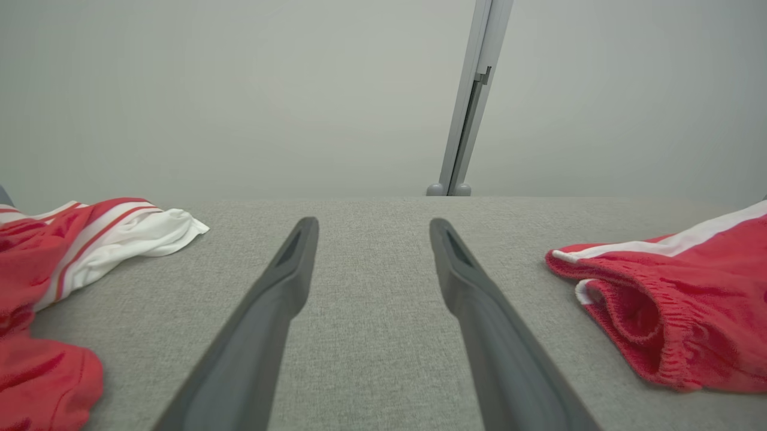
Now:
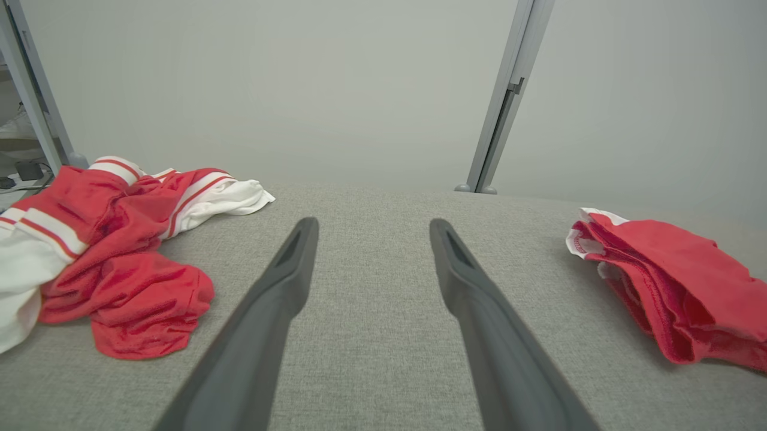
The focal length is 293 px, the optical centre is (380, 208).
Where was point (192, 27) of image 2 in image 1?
[108, 25]
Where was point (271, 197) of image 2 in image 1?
[203, 227]
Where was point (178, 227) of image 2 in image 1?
[70, 285]
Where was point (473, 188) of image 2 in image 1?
[446, 188]
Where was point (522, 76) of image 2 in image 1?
[489, 65]
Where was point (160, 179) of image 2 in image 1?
[47, 221]
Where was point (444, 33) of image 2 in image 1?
[402, 20]
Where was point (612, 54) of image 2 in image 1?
[580, 37]
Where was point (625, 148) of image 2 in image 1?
[597, 134]
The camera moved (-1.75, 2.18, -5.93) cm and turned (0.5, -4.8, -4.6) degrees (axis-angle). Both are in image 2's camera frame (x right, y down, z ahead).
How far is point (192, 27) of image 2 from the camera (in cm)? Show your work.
Same point in image 1: (108, 25)
Lens distortion: too large to triangulate
Estimated depth: about 55.1 cm
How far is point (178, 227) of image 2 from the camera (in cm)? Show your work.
Same point in image 1: (70, 285)
Lens distortion: too large to triangulate
Estimated depth: about 28.1 cm
